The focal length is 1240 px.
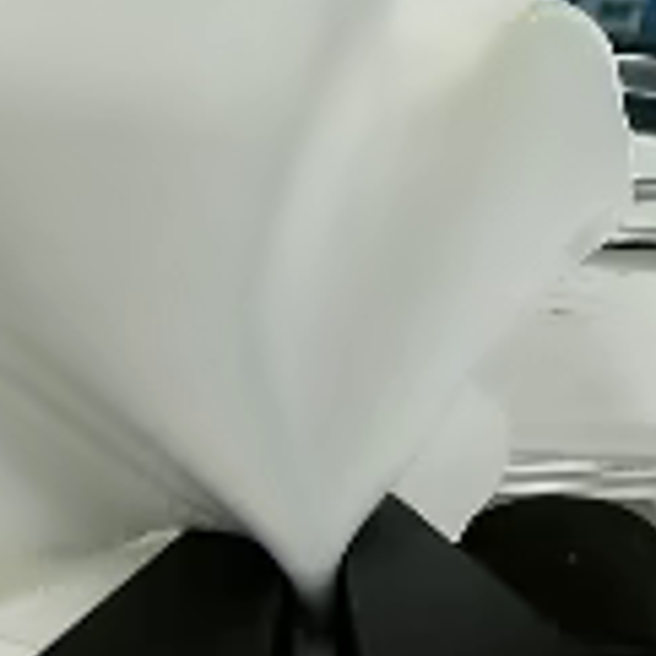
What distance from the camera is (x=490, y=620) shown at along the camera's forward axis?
0.129 metres

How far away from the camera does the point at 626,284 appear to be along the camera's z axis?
412 millimetres

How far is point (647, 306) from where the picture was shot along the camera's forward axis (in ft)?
1.366

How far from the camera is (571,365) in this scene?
42.6cm

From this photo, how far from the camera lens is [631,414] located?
43.6 centimetres

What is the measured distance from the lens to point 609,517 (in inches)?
17.40

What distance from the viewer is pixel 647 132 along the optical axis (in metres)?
0.386

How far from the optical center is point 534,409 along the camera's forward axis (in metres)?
0.433

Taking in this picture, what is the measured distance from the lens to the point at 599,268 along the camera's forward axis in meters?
0.408
